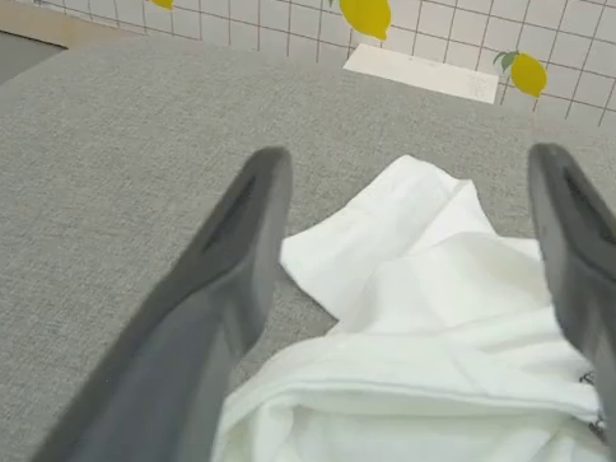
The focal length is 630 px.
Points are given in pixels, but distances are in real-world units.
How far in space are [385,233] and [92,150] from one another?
15.8 centimetres

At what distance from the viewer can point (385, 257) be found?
268 millimetres

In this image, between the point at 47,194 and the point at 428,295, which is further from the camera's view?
the point at 47,194

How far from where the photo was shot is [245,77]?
1.327 feet

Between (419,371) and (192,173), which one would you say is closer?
(419,371)

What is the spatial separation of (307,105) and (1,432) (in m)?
0.232

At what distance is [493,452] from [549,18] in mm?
760

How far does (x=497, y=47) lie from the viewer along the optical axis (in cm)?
85.7

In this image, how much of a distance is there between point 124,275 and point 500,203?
0.174 m

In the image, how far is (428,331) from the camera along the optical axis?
224 millimetres

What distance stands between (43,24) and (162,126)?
2.954 ft

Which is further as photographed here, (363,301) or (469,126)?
(469,126)

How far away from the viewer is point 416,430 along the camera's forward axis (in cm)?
19.6

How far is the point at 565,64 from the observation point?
838mm

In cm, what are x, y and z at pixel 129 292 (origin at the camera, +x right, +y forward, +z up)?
(-6.8, 25.7, -2.2)

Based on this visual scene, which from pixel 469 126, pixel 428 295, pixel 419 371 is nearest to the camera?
pixel 419 371

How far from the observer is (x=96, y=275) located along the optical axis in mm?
263

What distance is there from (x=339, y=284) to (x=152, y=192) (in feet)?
0.340

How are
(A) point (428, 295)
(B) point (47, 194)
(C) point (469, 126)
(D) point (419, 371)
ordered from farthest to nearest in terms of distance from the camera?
(C) point (469, 126), (B) point (47, 194), (A) point (428, 295), (D) point (419, 371)

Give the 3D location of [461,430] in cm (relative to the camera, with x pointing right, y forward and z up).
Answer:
(4.6, 19.6, -5.9)

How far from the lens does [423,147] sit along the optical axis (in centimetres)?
34.3

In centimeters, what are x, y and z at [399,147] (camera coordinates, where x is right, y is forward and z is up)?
(4.9, 34.1, 4.6)

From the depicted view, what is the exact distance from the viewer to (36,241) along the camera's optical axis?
277 mm
